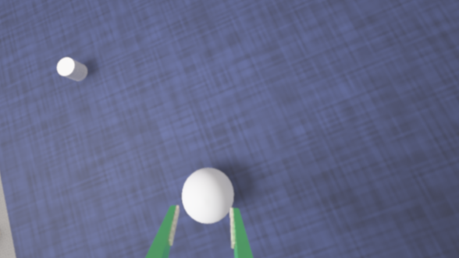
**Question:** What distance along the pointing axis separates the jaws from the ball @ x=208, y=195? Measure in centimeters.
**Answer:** 3 cm

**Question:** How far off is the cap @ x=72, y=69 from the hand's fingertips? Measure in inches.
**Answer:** 8 in

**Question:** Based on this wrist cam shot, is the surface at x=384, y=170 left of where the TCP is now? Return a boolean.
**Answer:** false

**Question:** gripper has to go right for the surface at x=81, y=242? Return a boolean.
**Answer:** false

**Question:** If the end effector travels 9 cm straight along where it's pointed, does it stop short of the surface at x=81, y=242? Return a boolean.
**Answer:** false

